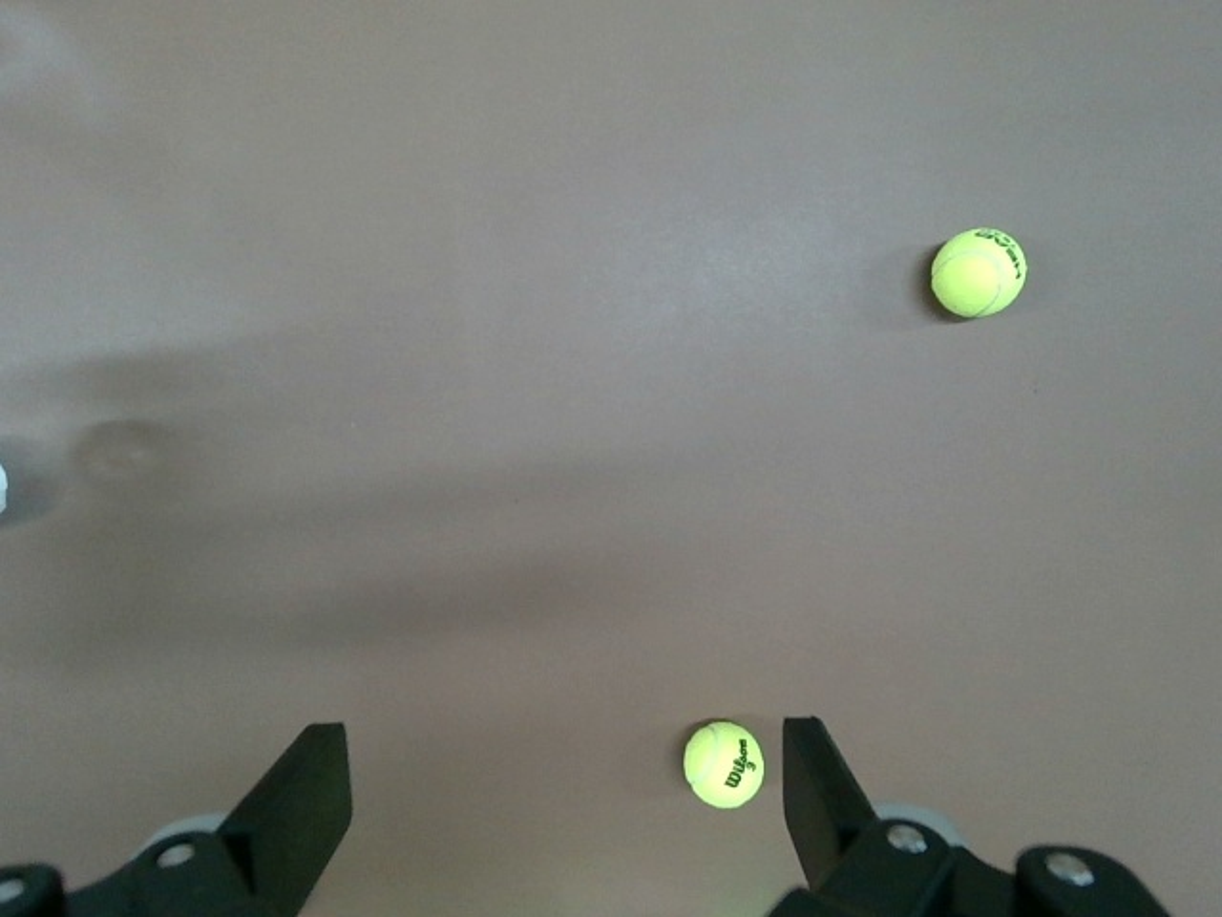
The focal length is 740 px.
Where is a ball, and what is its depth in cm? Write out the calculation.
Location: (982, 262)
Endpoints: (959, 234), (997, 311)
Size in the image = √((997 - 959)² + (311 - 234)²) = 86 px
True size ≈ 6.5 cm
Depth = focal length × true size / size in the image = 740 × 6.5 / 86 = 55.9 cm
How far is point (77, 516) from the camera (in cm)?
65.2
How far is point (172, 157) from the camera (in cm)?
60.3
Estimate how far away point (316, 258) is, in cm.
61.2
